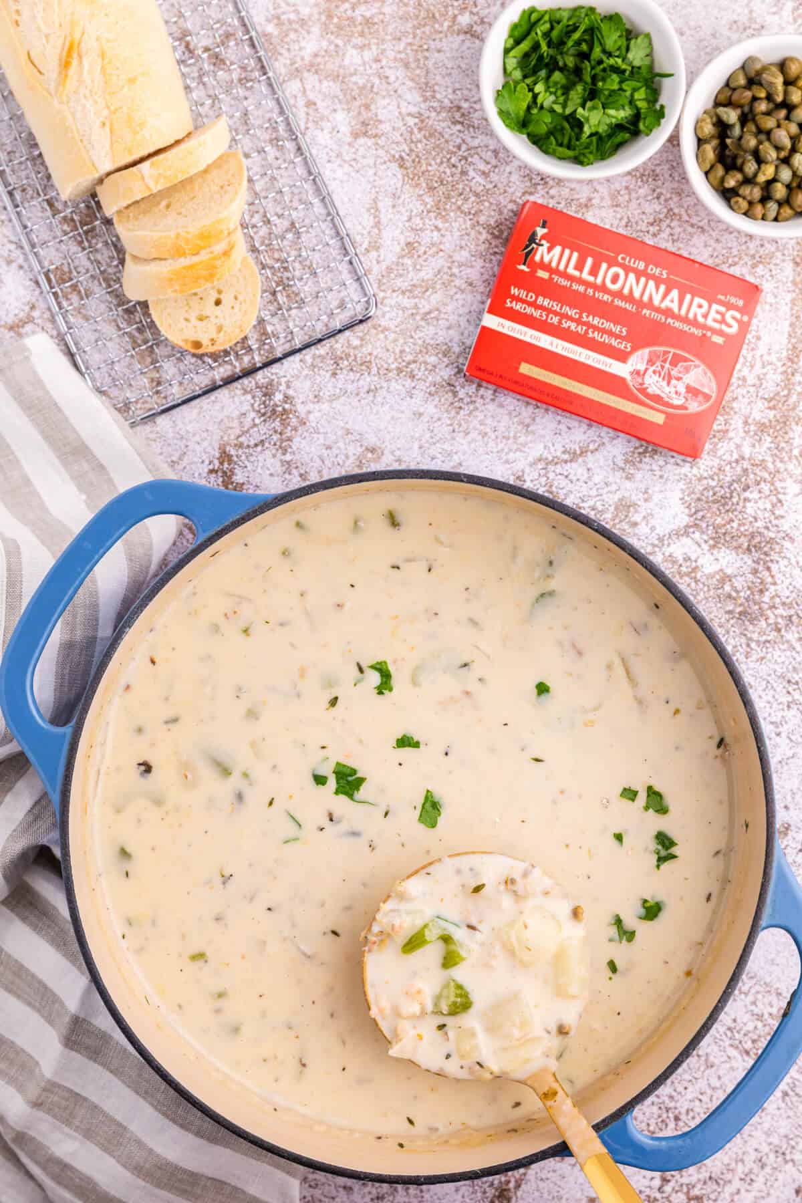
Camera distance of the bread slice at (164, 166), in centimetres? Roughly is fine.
58 centimetres.
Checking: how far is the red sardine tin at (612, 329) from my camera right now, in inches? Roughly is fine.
24 inches.
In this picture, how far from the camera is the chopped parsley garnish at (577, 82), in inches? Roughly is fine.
24 inches.
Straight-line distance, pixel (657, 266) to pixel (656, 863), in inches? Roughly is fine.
10 inches.
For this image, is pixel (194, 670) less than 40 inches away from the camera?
Yes.
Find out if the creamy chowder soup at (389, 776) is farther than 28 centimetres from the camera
Yes.
